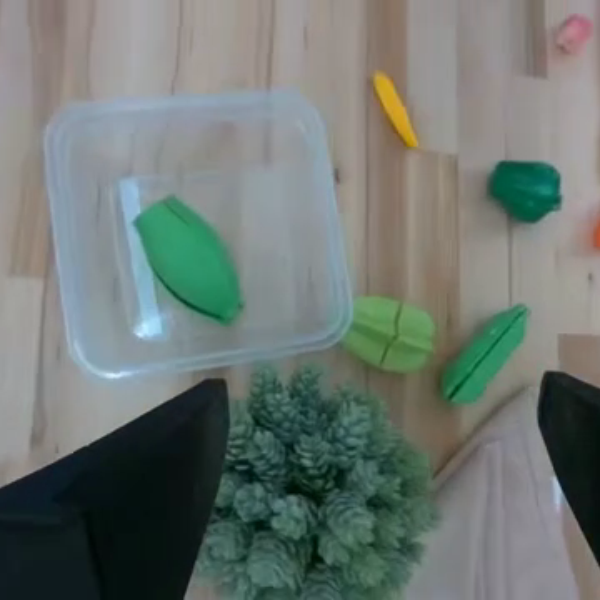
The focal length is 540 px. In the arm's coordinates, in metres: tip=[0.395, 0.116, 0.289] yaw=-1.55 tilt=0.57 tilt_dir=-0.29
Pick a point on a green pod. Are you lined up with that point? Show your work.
Green pod: at (187, 252)
Going straight down, the gripper lands at: (286, 407)
Gap right in the image ≈ -0.058 m
Gap up in the image ≈ 0.097 m
Image right, in the arm's axes = (cos(yaw), sin(yaw)) = (cos(-1.55), sin(-1.55)) = (0.021, -1.000)
Image up, in the arm's axes = (-sin(yaw), cos(yaw)) = (1.000, 0.021)
Move = gap right × image right + gap up × image up = -0.058 × (0.021, -1.000) + 0.097 × (1.000, 0.021) = (0.096, 0.060) m
Target = tip + move = (0.395, 0.116) + (0.096, 0.060) = (0.491, 0.176) m
Length of the move = √(0.096² + 0.060²) = 0.113 m
Lined up (within 0.02 m)? 0.113 ≥ 0.02, so no
